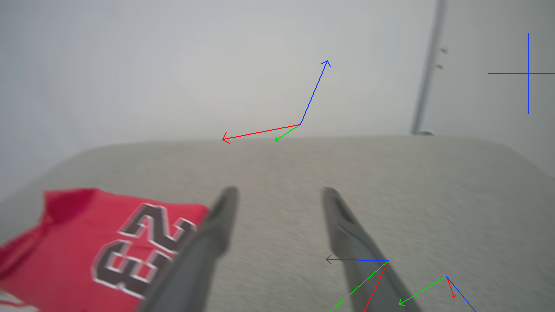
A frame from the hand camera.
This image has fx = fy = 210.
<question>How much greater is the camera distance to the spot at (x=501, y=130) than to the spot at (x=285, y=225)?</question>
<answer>31.9 cm</answer>
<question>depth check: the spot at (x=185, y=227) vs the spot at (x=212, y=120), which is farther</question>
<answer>the spot at (x=212, y=120)</answer>
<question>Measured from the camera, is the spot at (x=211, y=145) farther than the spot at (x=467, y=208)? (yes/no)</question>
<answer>yes</answer>
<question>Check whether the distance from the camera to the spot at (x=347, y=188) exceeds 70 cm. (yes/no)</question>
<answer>no</answer>
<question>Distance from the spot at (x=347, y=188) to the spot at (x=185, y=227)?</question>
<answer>21.6 cm</answer>
